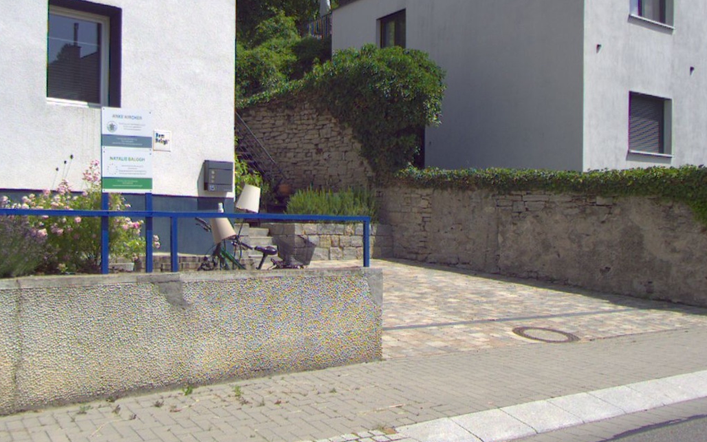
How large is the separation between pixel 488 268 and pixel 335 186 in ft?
10.9

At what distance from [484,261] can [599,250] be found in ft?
6.75

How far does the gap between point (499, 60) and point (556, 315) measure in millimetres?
8432

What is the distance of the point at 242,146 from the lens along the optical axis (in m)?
16.4

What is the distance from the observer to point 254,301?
550cm

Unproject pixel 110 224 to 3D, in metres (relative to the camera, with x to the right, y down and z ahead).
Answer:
(-1.89, 0.03, 5.07)

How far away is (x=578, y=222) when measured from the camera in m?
12.2

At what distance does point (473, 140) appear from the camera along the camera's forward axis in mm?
16642

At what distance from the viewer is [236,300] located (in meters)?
5.37

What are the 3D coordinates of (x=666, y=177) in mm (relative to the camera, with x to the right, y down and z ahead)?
(4833, -661, 11245)

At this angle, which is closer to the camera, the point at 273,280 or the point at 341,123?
the point at 273,280

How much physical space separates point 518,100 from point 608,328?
804 cm

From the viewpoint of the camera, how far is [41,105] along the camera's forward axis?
688 cm

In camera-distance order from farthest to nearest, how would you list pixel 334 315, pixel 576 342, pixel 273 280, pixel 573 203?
pixel 573 203 → pixel 576 342 → pixel 334 315 → pixel 273 280

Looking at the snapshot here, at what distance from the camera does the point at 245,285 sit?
548 cm

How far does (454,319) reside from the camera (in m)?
8.33

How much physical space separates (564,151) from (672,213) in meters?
3.74

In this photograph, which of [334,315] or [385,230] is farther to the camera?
[385,230]

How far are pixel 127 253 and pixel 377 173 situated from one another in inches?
359

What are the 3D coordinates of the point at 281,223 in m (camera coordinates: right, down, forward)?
(-1.40, 0.04, 12.90)

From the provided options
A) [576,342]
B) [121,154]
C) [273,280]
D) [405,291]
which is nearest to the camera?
[121,154]

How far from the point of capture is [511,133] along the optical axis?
622 inches

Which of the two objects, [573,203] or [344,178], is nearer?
[573,203]
